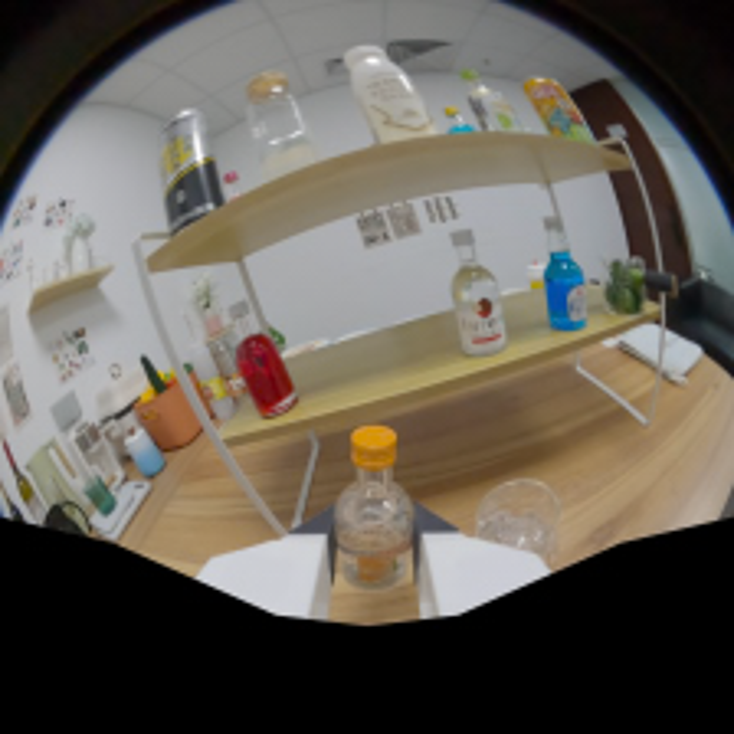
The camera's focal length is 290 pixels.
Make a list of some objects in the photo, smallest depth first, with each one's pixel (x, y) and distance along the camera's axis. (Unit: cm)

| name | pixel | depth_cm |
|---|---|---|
| clear drinking glass | [519, 512] | 18.5 |
| blue liquid bottle | [561, 276] | 18.5 |
| clear liquor bottle | [476, 296] | 19.2 |
| red liquid bottle | [263, 371] | 21.9 |
| wooden two-tier shelf | [375, 375] | 24.7 |
| orange plant pot | [168, 417] | 57.0 |

